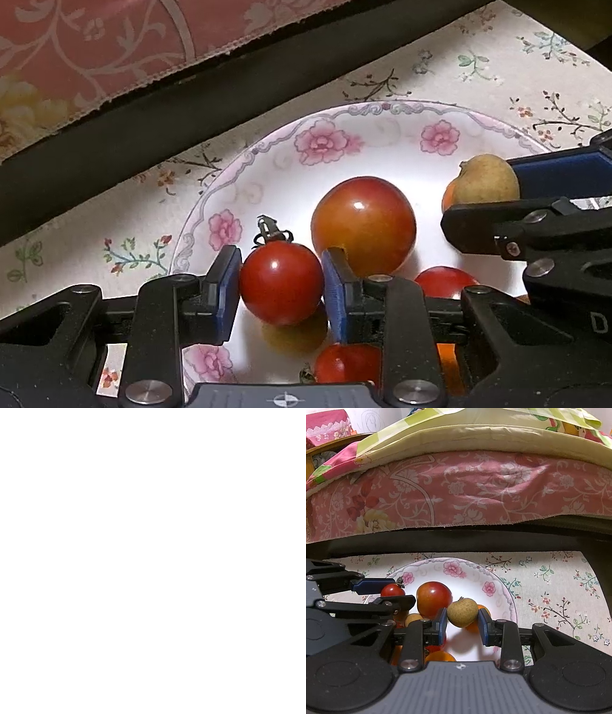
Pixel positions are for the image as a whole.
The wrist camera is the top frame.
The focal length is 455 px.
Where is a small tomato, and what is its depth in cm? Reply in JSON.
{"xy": [282, 284], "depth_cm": 13.1}
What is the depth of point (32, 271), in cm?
20.7
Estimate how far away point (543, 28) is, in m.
0.294
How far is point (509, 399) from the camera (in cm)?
5.4
